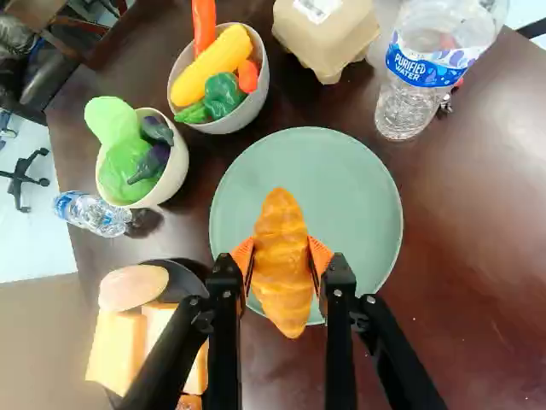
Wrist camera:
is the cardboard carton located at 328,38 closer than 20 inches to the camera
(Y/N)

Y

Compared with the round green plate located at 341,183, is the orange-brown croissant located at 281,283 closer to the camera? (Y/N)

Y

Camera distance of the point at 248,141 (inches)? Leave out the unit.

13.0

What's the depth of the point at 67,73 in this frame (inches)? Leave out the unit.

58.0

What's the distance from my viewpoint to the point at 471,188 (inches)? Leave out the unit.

8.8

